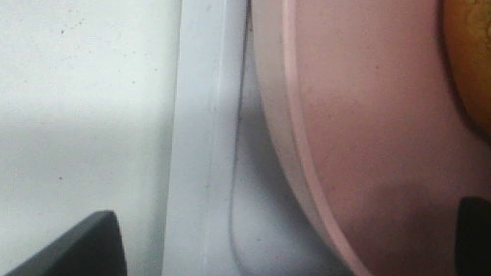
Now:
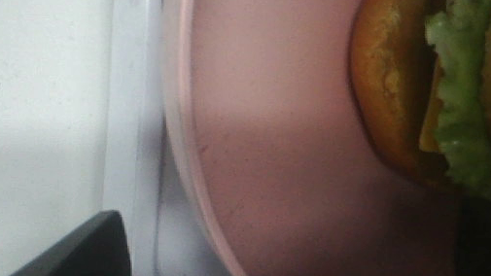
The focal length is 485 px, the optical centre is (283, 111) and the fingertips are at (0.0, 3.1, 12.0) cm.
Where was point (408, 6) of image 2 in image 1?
out of view
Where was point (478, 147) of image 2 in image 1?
out of view
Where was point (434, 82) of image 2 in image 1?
out of view
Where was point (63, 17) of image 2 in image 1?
out of view
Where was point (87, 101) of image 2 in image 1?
[152, 54]
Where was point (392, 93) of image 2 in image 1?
out of view
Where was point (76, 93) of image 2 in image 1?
[141, 45]
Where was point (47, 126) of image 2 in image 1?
[111, 81]
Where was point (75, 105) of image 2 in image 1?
[140, 58]
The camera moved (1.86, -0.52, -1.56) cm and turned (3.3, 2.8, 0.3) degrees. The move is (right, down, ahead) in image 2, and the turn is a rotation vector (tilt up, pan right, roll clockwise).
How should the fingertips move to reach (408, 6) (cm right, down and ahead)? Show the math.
In image 1: out of view, so can't triangulate
Depth ≈ 16.0 cm
Right of the camera = (x − centre x) × depth / focal length = (408 − 283) × 16.0 / 485 = 4.1 cm
Down from the camera = (y − centre y) × depth / focal length = (6 − 111) × 16.0 / 485 = -3.5 cm
From the fingertips = (right, down, depth) − fingertips = (4.1, -3.5, 16.0) − (0.0, 3.1, 12.0) = (4.1, -6.6, 4.0) cm
Between the fingers? no
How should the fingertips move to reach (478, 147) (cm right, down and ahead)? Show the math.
In image 1: out of view, so can't triangulate
Depth ≈ 14.9 cm
Right of the camera = (x − centre x) × depth / focal length = (478 − 283) × 14.9 / 485 = 6.0 cm
Down from the camera = (y − centre y) × depth / focal length = (147 − 111) × 14.9 / 485 = 1.1 cm
From the fingertips = (right, down, depth) − fingertips = (6.0, 1.1, 14.9) − (0.0, 3.1, 12.0) = (6.0, -2.0, 2.9) cm
Between the fingers? no
